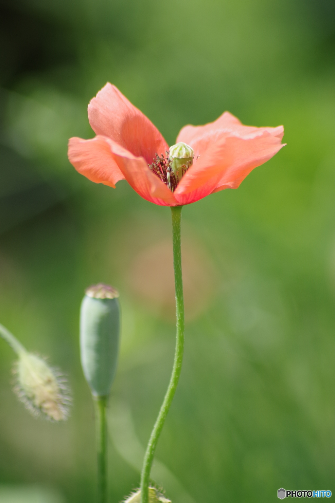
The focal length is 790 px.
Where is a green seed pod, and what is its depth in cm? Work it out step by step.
Location: (99, 337)
Edges: (98, 396), (100, 283)
Size in pixels = sqrt((100 - 98)**2 + (396 - 283)**2) = 113 px
True size ~ 2.1 cm
Distance = focal length * true size / size in pixels = 790 * 2.1 / 113 = 14.7 cm
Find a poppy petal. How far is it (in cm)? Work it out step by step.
Location: (227, 164)
Edges: (175, 195), (276, 135)
Size in pixels = sqrt((276 - 175)**2 + (195 - 135)**2) = 117 px
True size ~ 2.1 cm
Distance = focal length * true size / size in pixels = 790 * 2.1 / 117 = 14.2 cm
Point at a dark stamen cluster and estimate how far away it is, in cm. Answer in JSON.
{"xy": [166, 171], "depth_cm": 17.1}
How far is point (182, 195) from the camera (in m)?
0.145
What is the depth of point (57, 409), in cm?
14.3
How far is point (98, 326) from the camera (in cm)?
14.5
